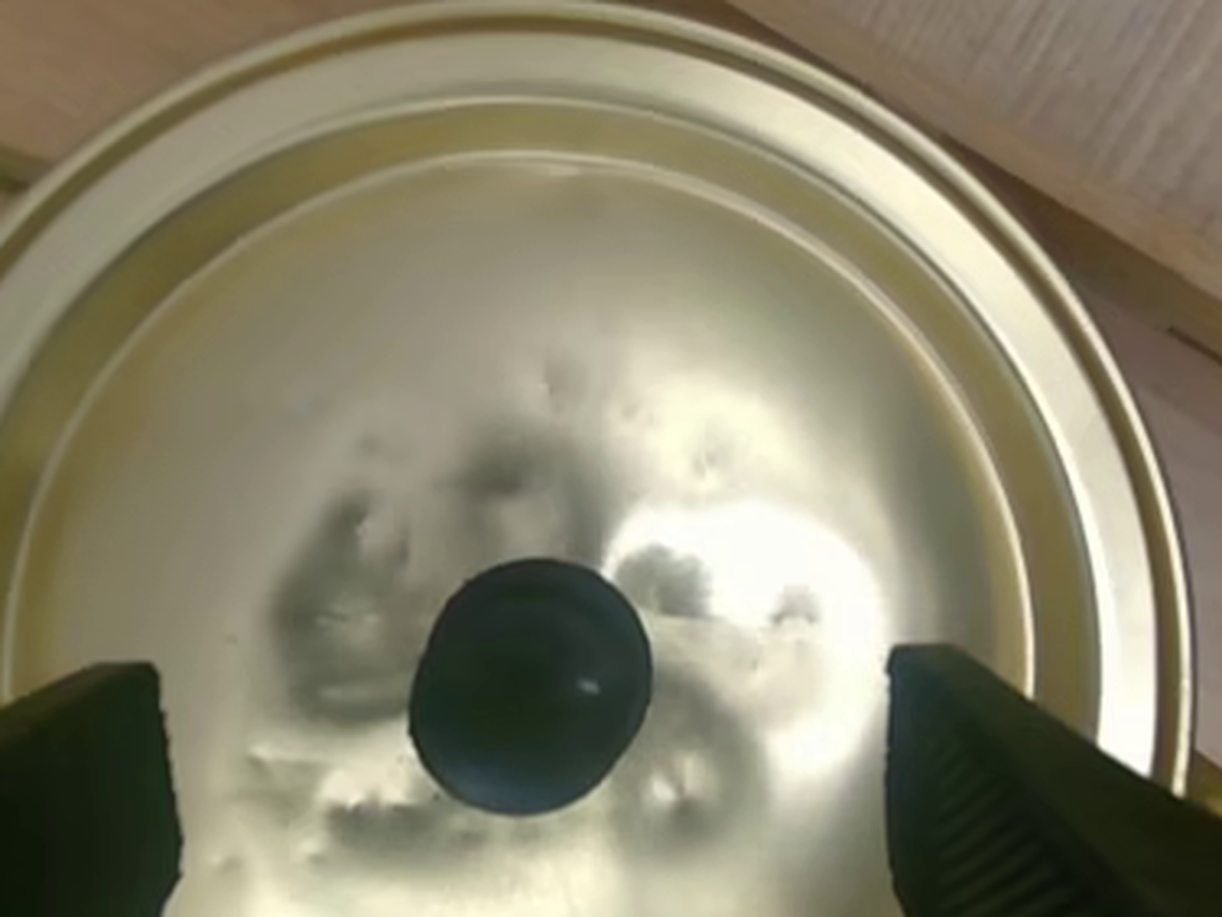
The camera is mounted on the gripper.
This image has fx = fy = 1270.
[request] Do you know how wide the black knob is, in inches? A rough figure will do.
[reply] 1 inch
